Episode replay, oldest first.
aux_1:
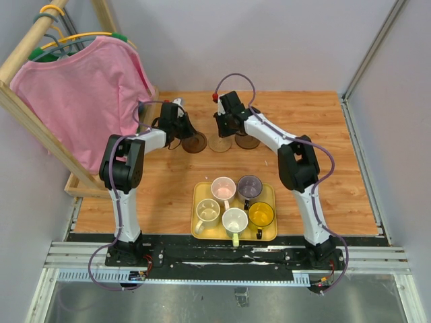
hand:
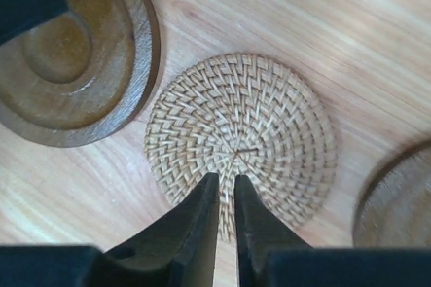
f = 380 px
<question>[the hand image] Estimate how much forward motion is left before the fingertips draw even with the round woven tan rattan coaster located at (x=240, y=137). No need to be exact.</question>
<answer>approximately 0.04 meters</answer>
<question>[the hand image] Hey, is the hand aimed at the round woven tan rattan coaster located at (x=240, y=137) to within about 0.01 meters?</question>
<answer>no</answer>
